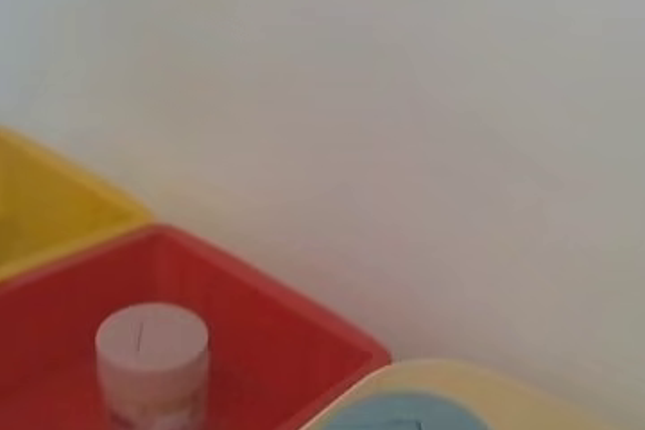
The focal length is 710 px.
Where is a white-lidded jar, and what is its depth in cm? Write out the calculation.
Position in the image: (151, 344)
Edges: (105, 398), (205, 391)
Apparent size = √((205 - 105)² + (398 - 391)²) = 100 px
True size ≈ 4.4 cm
Distance from the camera = focal length · true size / apparent size = 710 · 4.4 / 100 = 31.2 cm
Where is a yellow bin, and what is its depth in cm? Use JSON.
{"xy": [40, 206], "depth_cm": 48.9}
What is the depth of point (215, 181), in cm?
50.4
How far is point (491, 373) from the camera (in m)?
0.363
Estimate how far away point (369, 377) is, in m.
0.343
